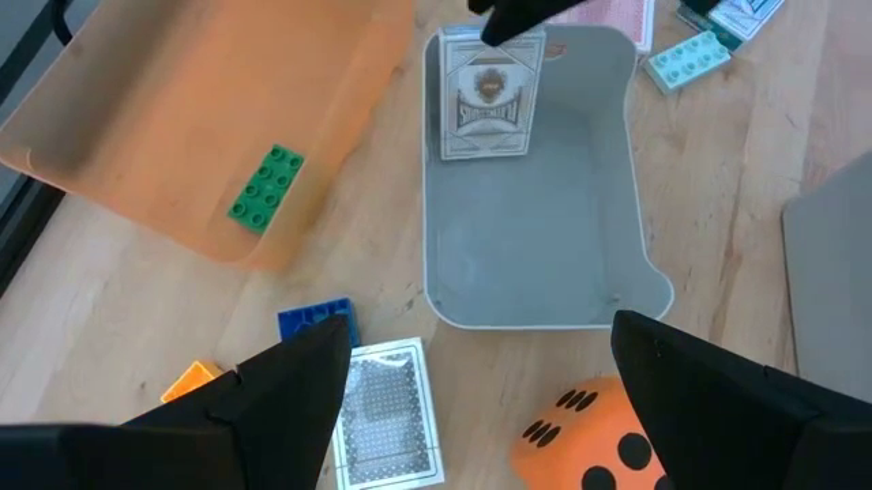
Input: Is the white card located up or down from the green brick at 266,184, as seen in the picture?
Output: Up
Input: Quick one: left or right to line the gripper up with the green brick at 266,184?
Output: Left
Input: State whether the white card appears to the right or left of the fingertips in the image.
Output: Right
Input: Does moving the gripper forward 50 cm result in the fingertips stopping short of the green brick at 266,184? Return a boolean.
Output: False
